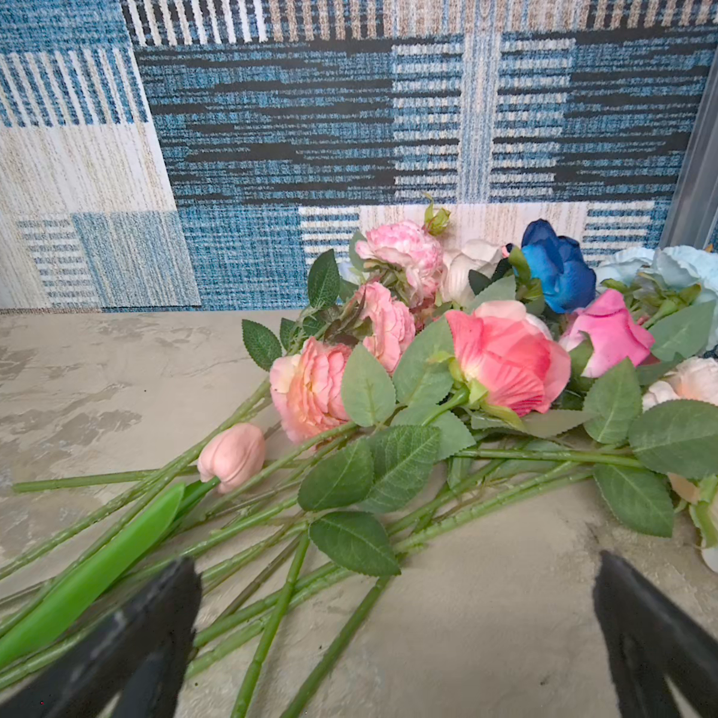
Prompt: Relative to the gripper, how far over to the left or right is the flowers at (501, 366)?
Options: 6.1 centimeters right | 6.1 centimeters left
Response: 6.1 centimeters right

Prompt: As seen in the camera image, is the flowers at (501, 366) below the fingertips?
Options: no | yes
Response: no

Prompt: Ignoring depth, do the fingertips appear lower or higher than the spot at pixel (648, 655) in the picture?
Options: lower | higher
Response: higher

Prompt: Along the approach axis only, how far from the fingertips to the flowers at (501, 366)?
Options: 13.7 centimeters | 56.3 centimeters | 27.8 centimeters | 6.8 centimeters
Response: 13.7 centimeters

